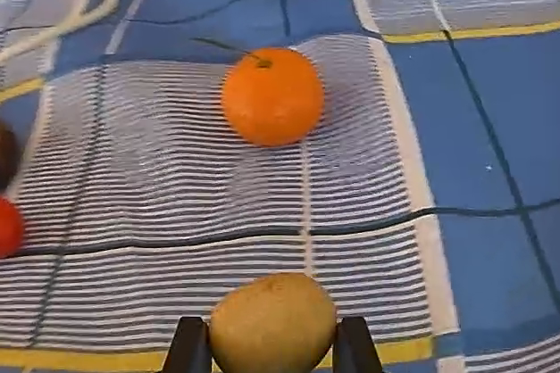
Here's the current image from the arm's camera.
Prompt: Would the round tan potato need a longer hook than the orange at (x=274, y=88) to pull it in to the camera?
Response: No.

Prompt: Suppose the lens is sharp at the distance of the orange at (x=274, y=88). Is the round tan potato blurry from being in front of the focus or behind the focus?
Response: In front of the focus.

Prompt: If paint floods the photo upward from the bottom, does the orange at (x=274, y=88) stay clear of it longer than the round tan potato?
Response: Yes.

